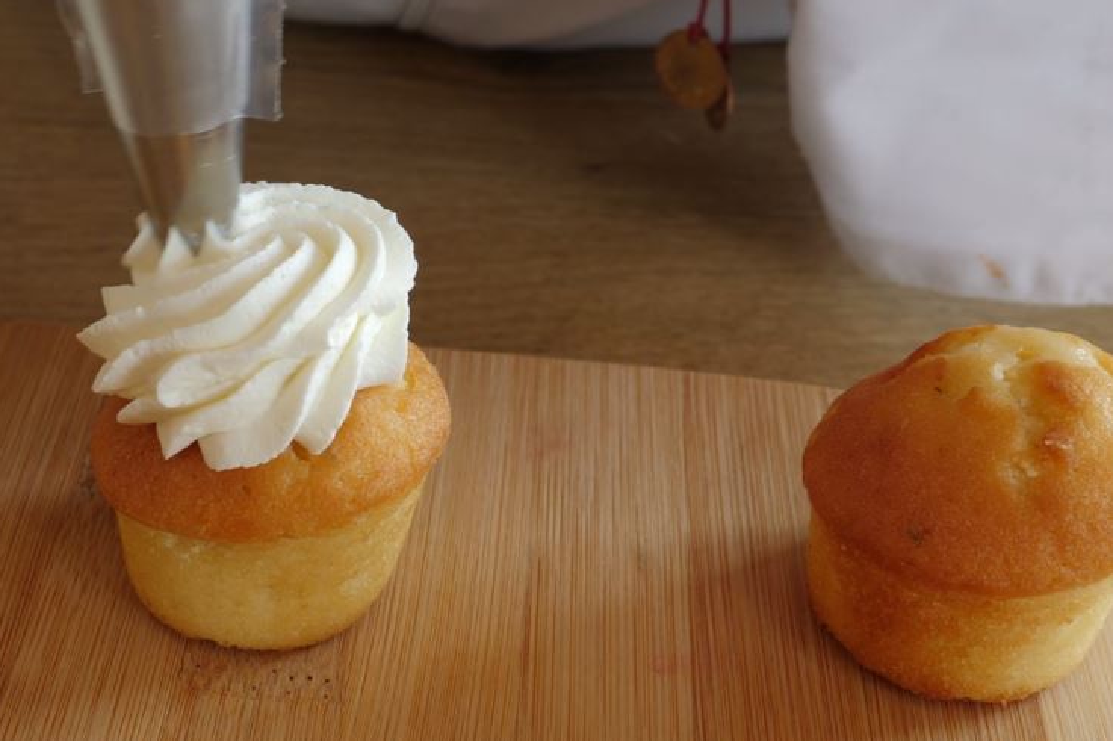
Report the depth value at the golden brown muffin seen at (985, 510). 37.0 cm.
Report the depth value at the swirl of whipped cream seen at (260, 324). 37.7 cm.
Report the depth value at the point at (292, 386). 37.7 cm.
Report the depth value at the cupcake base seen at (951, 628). 37.6 cm.
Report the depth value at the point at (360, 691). 38.9 cm.
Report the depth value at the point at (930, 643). 38.0 cm.
